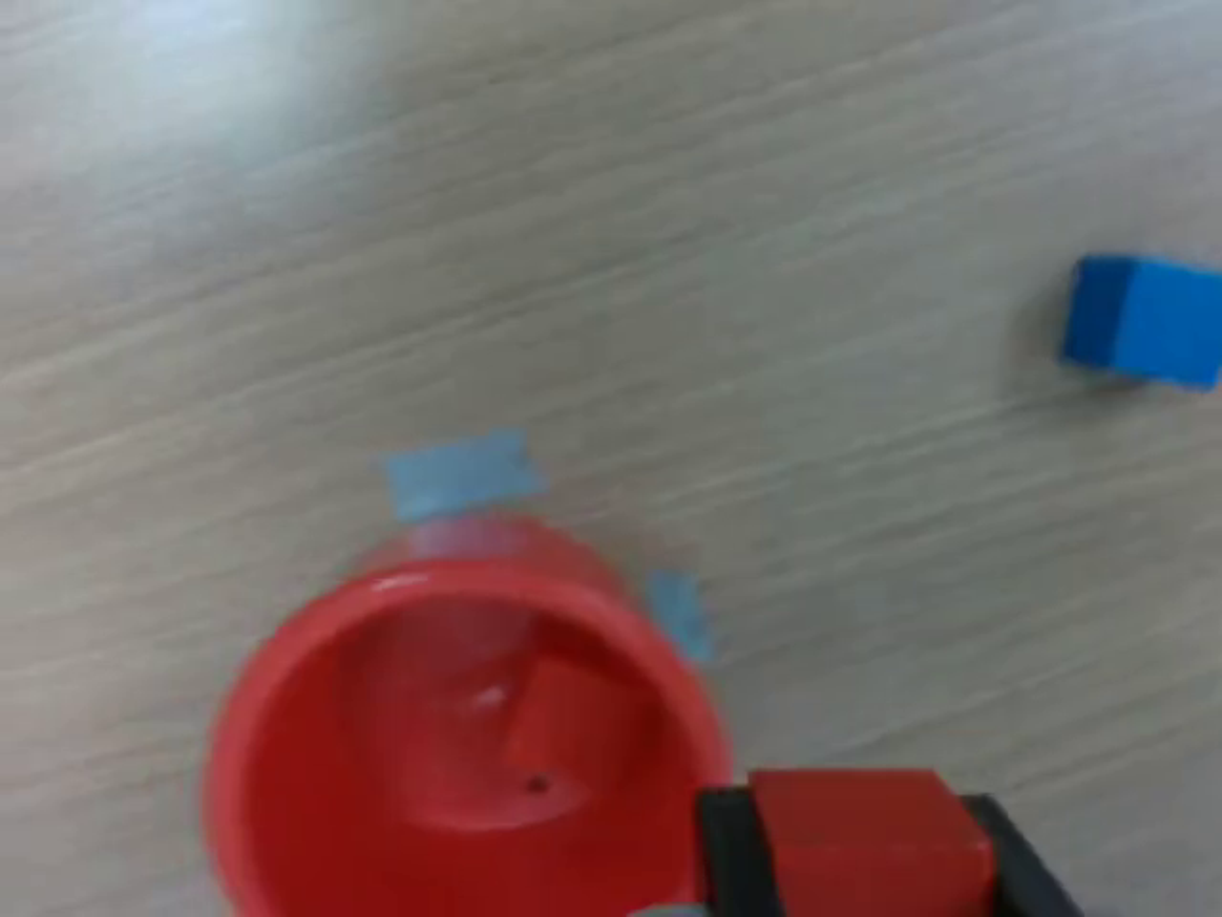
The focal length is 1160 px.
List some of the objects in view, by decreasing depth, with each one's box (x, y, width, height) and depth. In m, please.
1. blue tape piece: [647, 571, 67, 92]; 0.284 m
2. red cup: [204, 516, 527, 401]; 0.281 m
3. blue tape piece: [386, 430, 160, 92]; 0.275 m
4. blue cube: [1064, 256, 158, 134]; 0.251 m

